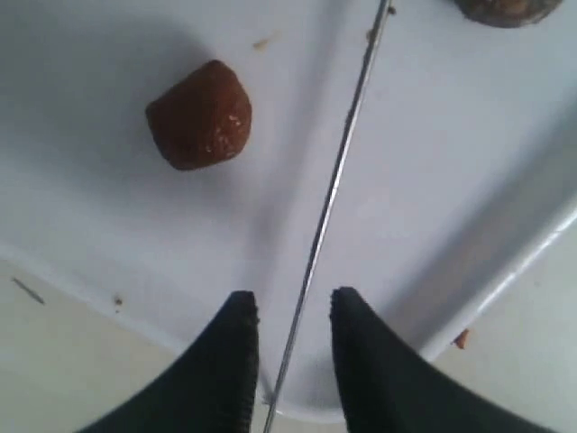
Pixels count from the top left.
Looking at the tray @ <460, 180>, you'd find the gripper off to the left in this shot.
The way the tray @ <460, 180> must go, vertically in the frame, to land at the thin metal skewer @ <381, 15> is up.
With respect to the thin metal skewer @ <381, 15>, the fingertips show up on the left side of the frame.
